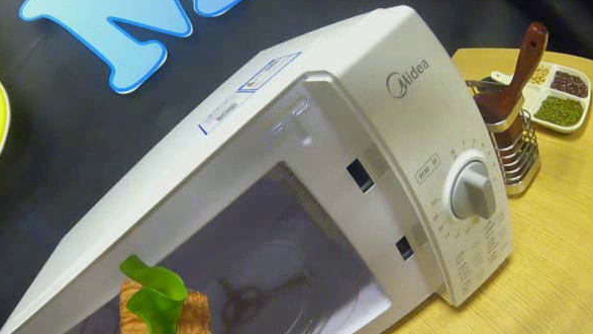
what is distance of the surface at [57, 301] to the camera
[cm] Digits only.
13.8
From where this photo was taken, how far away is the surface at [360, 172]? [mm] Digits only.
194
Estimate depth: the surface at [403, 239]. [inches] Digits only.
8.8
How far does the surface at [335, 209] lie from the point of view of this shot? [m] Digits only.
0.199
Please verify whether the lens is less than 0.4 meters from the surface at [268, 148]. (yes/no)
yes
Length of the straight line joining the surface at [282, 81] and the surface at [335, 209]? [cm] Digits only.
8.9
